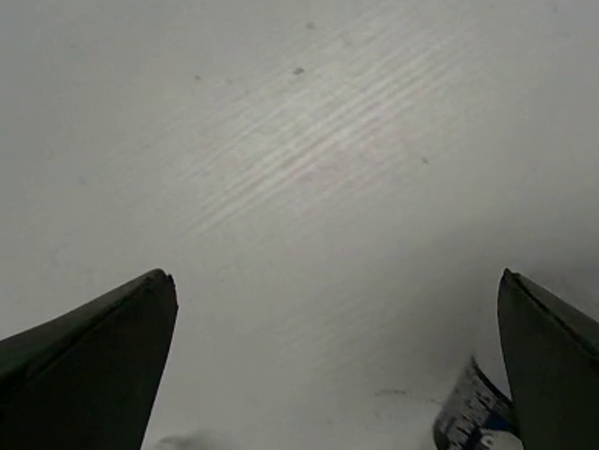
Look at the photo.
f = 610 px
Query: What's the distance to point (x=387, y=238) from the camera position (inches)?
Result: 11.3
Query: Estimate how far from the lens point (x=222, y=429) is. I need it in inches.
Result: 12.5
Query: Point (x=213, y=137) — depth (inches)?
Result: 12.0
